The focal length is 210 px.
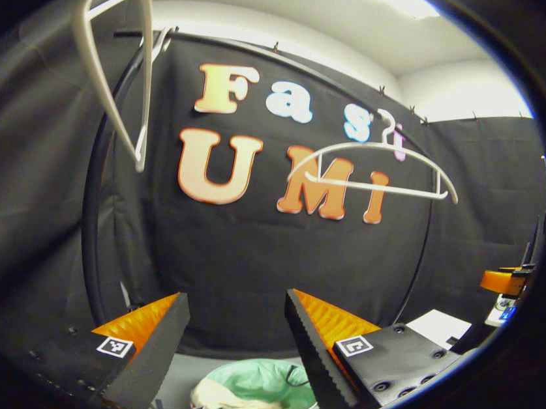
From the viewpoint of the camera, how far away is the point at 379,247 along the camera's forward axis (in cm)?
108.1

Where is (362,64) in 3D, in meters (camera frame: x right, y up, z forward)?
(1.020, 1.601, 1.549)

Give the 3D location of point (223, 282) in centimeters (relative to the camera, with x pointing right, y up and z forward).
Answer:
(-20.4, -39.2, 83.4)

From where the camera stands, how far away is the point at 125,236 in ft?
2.173

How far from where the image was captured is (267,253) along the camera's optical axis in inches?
34.53

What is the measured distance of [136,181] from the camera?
0.689 metres

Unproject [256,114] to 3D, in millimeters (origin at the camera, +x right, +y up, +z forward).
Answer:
(-58, 447, 833)

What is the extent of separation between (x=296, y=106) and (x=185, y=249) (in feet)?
2.911

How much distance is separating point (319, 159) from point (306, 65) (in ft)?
2.058

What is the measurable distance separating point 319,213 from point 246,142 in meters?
0.479

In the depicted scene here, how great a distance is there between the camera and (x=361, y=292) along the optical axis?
107.4 cm

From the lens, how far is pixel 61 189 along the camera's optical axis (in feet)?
1.125

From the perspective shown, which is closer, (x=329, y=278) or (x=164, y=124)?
(x=164, y=124)

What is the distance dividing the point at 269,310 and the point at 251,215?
55.5cm

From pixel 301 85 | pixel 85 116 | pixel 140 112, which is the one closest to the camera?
pixel 85 116

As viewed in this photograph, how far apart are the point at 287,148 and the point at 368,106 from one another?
0.550 m

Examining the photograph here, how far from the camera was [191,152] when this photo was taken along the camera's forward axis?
0.755 meters

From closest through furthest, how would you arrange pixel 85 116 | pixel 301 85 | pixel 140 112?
pixel 85 116, pixel 140 112, pixel 301 85

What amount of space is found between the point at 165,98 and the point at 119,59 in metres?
0.308

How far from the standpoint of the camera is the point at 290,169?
88.6 centimetres

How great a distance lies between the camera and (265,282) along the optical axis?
2.910ft

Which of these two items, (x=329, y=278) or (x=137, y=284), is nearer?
(x=137, y=284)
